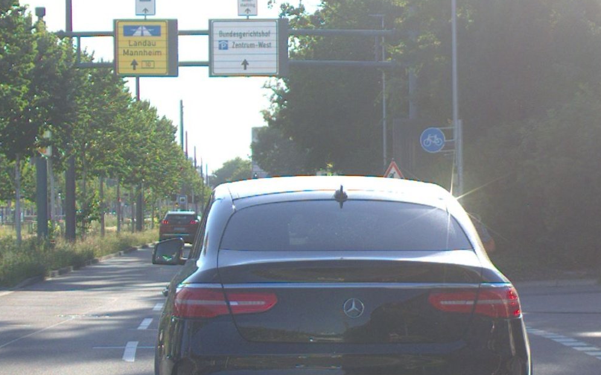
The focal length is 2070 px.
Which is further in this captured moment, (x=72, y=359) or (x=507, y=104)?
(x=507, y=104)

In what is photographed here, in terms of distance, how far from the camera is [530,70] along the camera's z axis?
5111 centimetres

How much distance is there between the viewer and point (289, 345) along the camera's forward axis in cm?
990

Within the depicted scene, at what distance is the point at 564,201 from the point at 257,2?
19.0 meters

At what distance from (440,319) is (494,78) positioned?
136ft

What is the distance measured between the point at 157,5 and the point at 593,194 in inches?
814

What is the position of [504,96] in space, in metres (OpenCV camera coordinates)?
(5.04, -2.23, 51.30)

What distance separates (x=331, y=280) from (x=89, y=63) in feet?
171

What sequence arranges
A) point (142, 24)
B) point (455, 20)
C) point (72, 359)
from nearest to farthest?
point (72, 359), point (455, 20), point (142, 24)

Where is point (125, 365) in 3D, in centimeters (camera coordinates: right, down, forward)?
(-172, 174, 2032)

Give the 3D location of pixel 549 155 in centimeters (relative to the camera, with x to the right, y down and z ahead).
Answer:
(548, -69, 4556)

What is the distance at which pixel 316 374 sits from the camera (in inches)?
386

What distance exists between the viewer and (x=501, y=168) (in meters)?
45.9

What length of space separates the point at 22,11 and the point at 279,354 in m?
36.8

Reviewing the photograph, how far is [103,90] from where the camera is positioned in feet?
217

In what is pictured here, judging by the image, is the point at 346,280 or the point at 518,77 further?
the point at 518,77

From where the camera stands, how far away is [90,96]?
65.5 m

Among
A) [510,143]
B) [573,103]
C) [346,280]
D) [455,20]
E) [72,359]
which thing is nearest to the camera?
[346,280]

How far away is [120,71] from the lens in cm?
7580

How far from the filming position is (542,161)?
4473 centimetres

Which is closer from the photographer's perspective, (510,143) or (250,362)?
(250,362)

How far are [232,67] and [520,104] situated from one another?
12.5 metres

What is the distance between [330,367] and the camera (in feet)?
32.3
